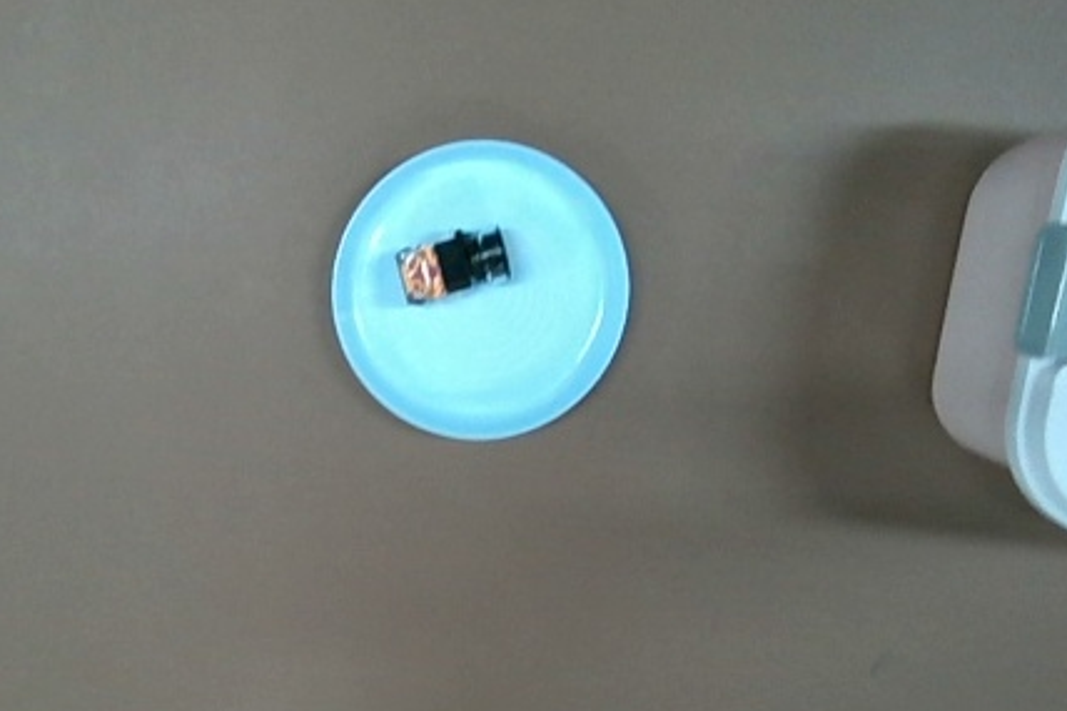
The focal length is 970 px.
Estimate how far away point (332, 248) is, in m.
0.622
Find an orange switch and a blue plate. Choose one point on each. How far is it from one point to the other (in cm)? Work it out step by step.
Orange switch: pixel (447, 270), depth ~ 59.0 cm
Blue plate: pixel (552, 357), depth ~ 62.0 cm
Difference in the image plane ~ 8.5 cm
Depth difference = 62.0 - 59.0 = 3.0 cm
Distance = sqrt(difference in the image plane**2 + depth difference**2) = sqrt(8.5**2 + 3.0**2) = 9.0 cm
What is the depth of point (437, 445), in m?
0.641
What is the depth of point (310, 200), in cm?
61.8
